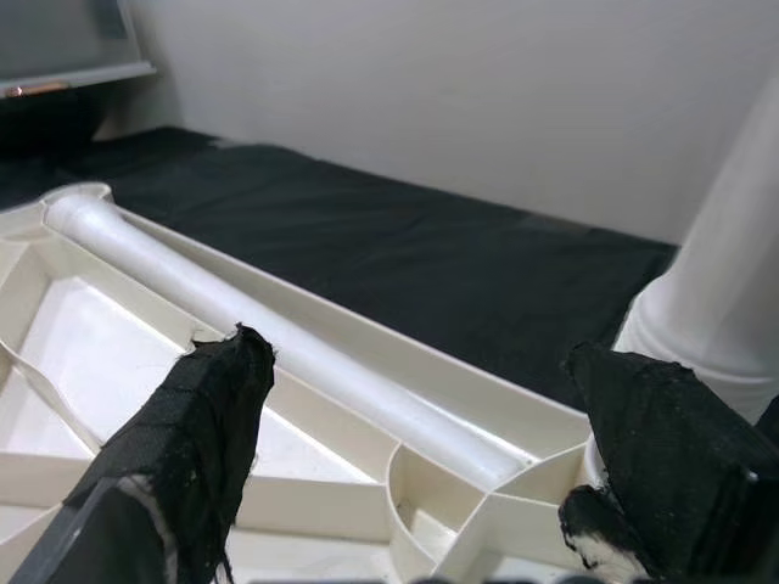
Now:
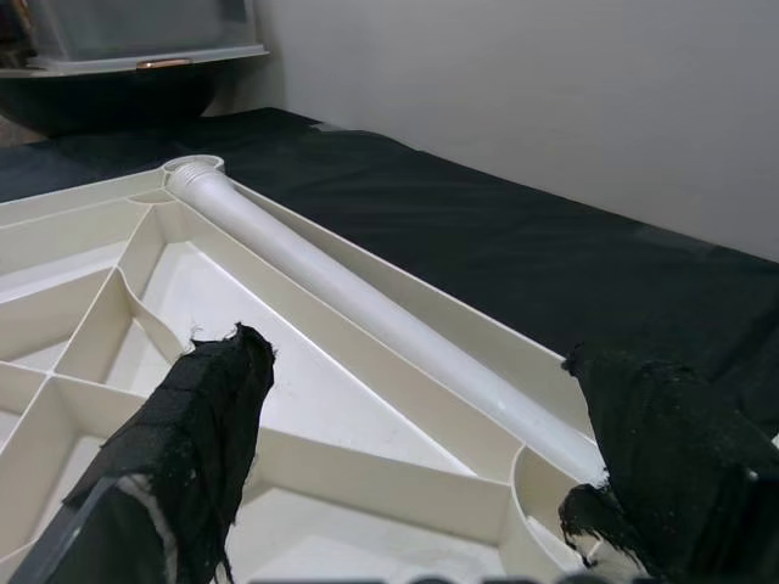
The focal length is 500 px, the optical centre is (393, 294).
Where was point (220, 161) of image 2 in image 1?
[107, 189]
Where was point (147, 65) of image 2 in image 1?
[19, 92]
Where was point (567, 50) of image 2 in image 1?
[444, 55]
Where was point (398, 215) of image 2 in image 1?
[297, 228]
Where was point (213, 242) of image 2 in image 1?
[100, 277]
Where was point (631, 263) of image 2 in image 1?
[518, 253]
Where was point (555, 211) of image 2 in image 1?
[449, 208]
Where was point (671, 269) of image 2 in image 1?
[554, 254]
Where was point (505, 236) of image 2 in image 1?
[402, 239]
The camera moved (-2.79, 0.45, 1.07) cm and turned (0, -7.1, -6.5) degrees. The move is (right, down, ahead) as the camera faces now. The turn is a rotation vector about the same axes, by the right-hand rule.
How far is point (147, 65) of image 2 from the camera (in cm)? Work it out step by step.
In image 1: (19, 92)
Lens distortion: small
With the camera's turn undone = (19, 92) rotated by (0, 7.1, 6.5) degrees = (130, 73)
Shift in x = 130 - 147 = -17 px
Pixels from centre = 130 - 393 = -263 px
Depth = (focal length · move right - pixels from centre · move ahead) / shift = (500 · (-2.79) - (-263) · 1.07) / (-17) = (-1395 - (-281.41)) / (-17) = -1113.59 / (-17) = 65.5 cm
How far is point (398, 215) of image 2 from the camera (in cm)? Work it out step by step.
In image 1: (297, 228)
Lens distortion: small
With the camera's turn undone = (297, 228) rotated by (0, 7.1, 6.5) degrees = (368, 222)
Shift in x = 368 - 398 = -30 px
Pixels from centre = 368 - 393 = -25 px
Depth = (focal length · move right - pixels from centre · move ahead) / shift = (500 · (-2.79) - (-25) · 1.07) / (-30) = (-1395 - (-26.75)) / (-30) = -1368.25 / (-30) = 45.6 cm
